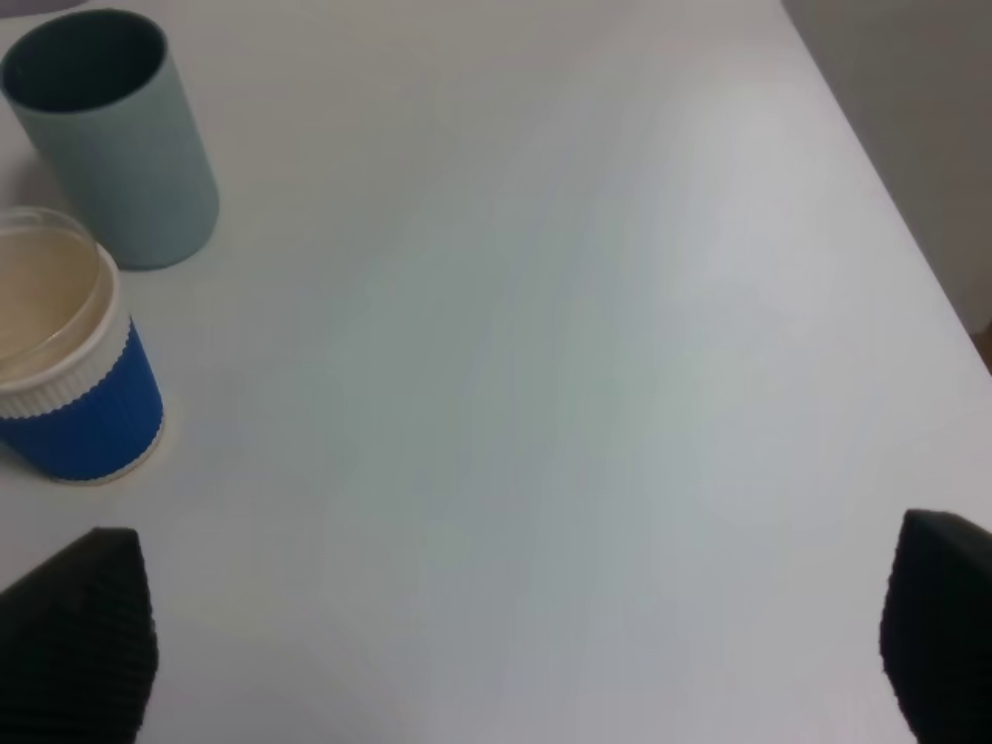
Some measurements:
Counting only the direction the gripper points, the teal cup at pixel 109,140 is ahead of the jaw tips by 0.30 metres.
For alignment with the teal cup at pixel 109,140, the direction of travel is left.
